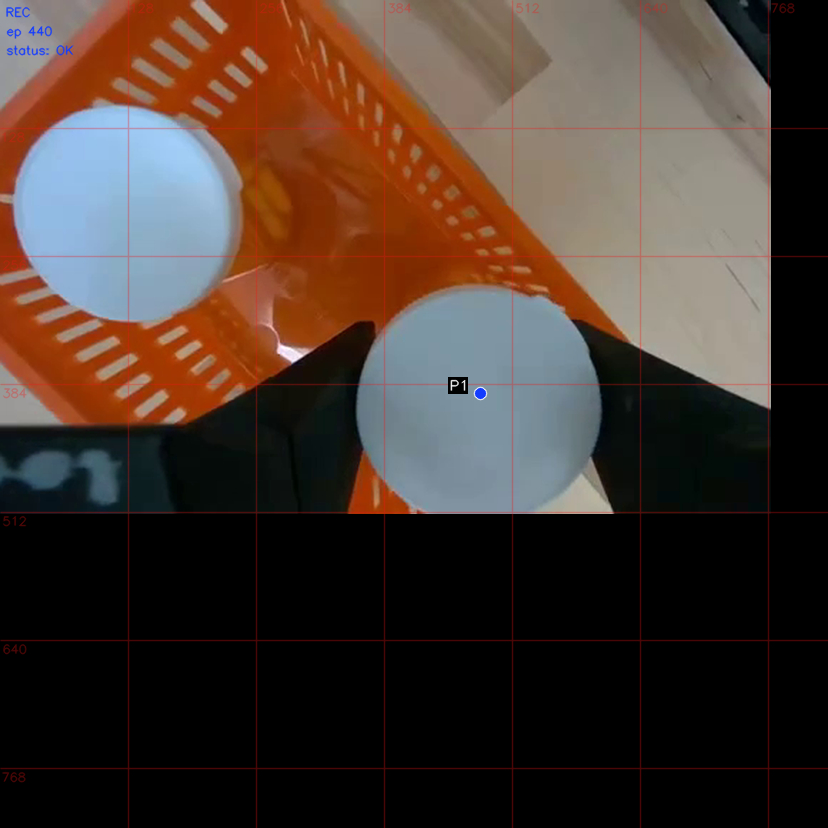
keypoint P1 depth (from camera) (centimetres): 8
